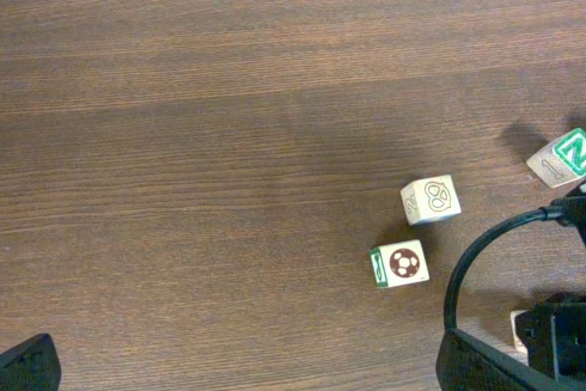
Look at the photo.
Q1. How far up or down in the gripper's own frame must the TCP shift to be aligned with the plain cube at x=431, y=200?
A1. It's 4.5cm down.

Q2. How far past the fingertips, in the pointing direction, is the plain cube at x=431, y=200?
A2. Still 19.5cm.

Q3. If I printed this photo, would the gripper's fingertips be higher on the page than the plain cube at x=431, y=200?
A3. No.

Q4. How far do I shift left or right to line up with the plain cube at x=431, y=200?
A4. Should be 13.5cm right.

